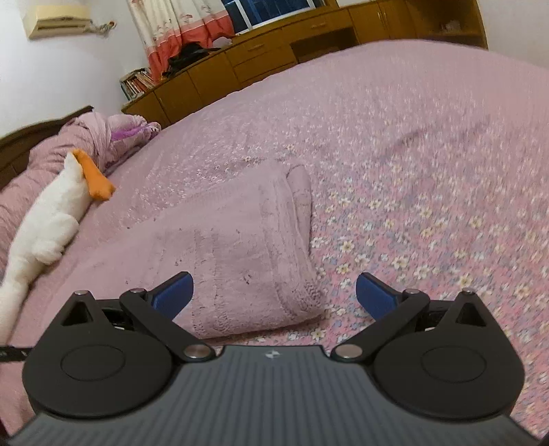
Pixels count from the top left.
Tell me the distance between the camera and the point at (278,16). Use metres. Roughly is fine. approximately 2.2 m
Under 0.09 m from the camera, the point at (244,326)? no
If I drew a straight line from the point at (367,27) to the point at (143,119), how long would it be in metres? Roughly is fine. approximately 2.0 m
Quick check: how far is the point at (140,48) from the point at (266,243) in metres? Roughly is fine. approximately 3.1 m
Under 1 m from the camera, the point at (63,216)? yes
What's farther from the viewpoint: the point at (367,27) or the point at (140,48)? the point at (140,48)
what is distance of the point at (266,243) to the camera
Use metres. Roughly is fine. approximately 0.2 m
